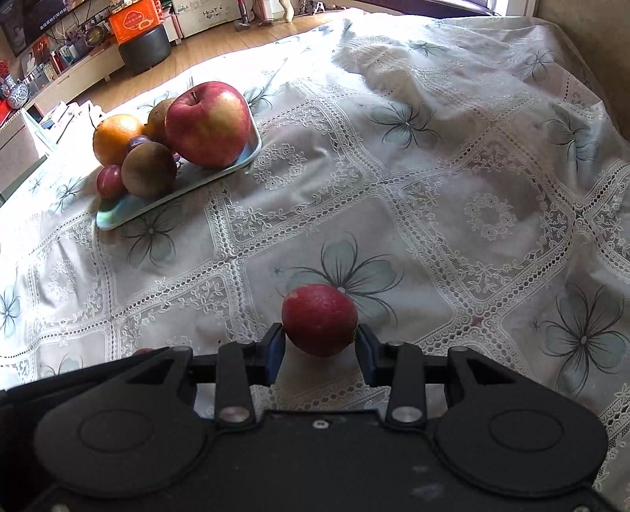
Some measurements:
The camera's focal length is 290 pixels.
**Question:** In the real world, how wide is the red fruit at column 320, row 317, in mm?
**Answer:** 35 millimetres.

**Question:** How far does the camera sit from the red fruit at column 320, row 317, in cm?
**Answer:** 12.7 centimetres.

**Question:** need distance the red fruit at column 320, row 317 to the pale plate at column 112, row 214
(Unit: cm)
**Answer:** 25.4 centimetres.

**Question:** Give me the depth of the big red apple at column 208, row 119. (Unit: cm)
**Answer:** 19.6 centimetres.

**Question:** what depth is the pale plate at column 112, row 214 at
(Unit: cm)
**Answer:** 24.3 centimetres.

